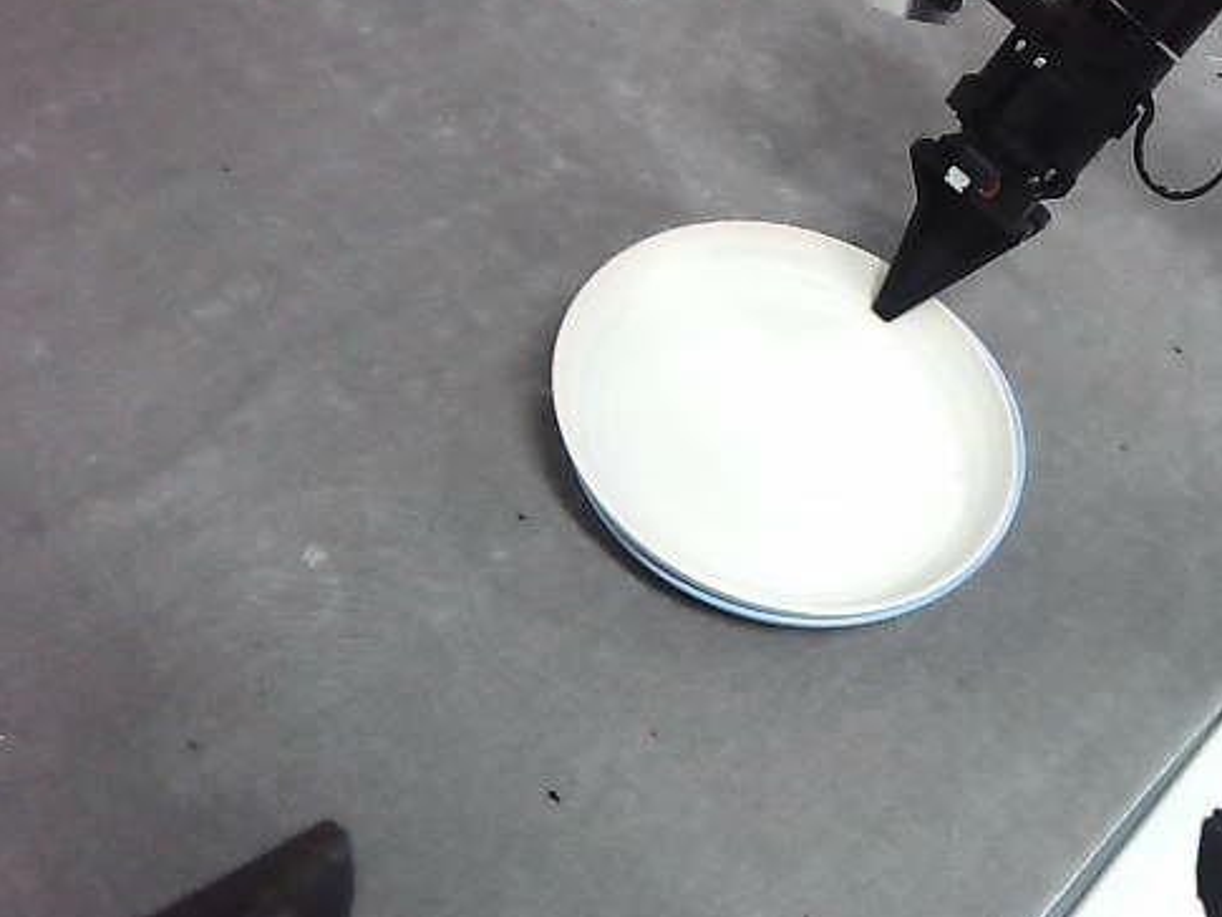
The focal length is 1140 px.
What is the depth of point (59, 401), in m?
0.462
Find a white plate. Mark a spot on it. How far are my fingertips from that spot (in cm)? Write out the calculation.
Where the fingertips would meet: pixel (789, 847), depth ≈ 12.3 cm
White plate: pixel (774, 421), depth ≈ 50.9 cm
Forward = object depth - fingertip depth = 50.9 - 12.3 = 38.6 cm
Right of the fingertips ≈ -0.3 cm
Down from the fingertips ≈ -9.7 cm
Total distance = √(forward² + right² + down²) = √(38.6² + (-0.3)² + (-9.7)²) = 39.8 cm
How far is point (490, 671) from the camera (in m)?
0.432
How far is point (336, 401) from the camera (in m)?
0.486
